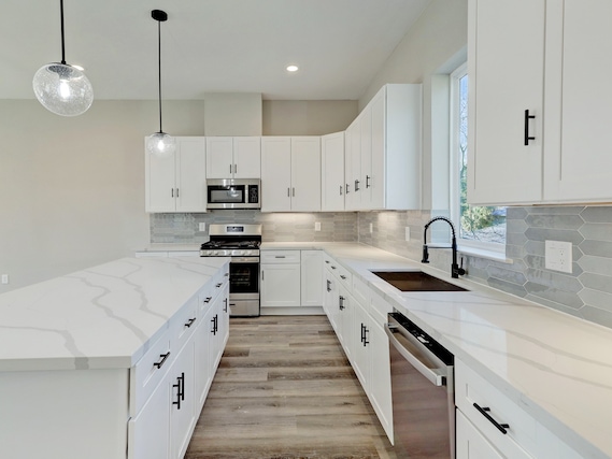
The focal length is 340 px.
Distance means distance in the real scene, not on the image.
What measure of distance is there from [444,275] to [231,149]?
3.18 m

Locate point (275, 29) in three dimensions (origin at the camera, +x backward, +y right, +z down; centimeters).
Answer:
(-295, -26, -172)

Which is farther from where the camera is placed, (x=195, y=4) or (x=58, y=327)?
(x=195, y=4)

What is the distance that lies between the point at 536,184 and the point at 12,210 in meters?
5.95

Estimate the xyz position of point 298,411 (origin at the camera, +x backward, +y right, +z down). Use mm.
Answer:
(-2248, -49, 1190)

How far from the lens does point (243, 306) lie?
13.8 feet

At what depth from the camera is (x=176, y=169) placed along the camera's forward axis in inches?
172

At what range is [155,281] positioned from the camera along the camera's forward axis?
80.7 inches

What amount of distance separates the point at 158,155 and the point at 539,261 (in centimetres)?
298

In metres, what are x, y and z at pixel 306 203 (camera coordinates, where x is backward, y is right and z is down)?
(-4.53, 0.00, -0.34)

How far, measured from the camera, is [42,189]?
4.72m

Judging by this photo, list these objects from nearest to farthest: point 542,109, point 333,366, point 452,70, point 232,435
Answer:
point 542,109
point 232,435
point 452,70
point 333,366

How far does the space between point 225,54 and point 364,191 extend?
1.93m

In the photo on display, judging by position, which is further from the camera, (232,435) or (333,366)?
(333,366)

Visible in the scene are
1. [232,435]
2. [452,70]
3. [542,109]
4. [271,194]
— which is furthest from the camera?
[271,194]

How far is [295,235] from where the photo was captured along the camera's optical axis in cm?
486

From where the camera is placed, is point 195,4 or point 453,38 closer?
point 453,38

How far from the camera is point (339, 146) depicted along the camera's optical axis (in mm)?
4143

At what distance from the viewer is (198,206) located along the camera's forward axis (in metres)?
4.41

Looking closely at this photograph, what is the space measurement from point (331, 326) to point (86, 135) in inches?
163

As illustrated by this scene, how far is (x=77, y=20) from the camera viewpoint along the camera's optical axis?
2800 millimetres

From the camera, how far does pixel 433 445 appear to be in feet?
3.96

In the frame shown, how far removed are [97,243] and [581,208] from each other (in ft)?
17.2
